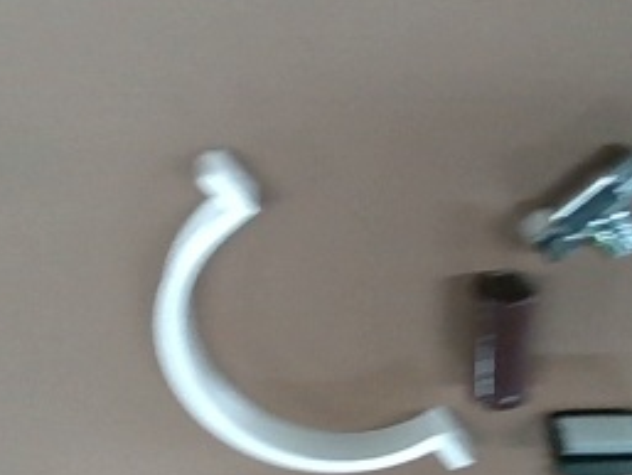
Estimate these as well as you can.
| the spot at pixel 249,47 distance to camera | 40.7 centimeters. |
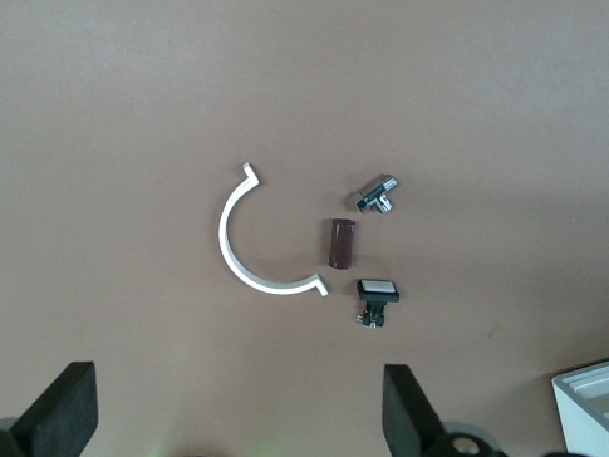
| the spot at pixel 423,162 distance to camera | 63.4 centimeters. |
